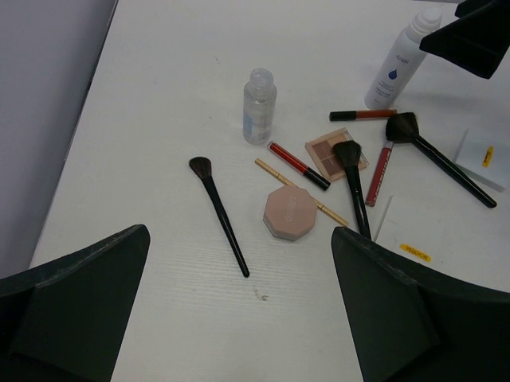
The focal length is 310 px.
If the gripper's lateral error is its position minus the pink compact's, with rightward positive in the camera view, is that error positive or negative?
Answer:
negative
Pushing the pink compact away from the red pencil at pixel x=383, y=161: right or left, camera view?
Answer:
left
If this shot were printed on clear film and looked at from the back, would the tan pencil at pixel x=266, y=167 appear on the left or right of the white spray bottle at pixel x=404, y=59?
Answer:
right
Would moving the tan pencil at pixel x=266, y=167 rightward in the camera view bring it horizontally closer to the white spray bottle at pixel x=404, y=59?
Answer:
yes
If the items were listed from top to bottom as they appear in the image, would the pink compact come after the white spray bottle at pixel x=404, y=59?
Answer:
yes
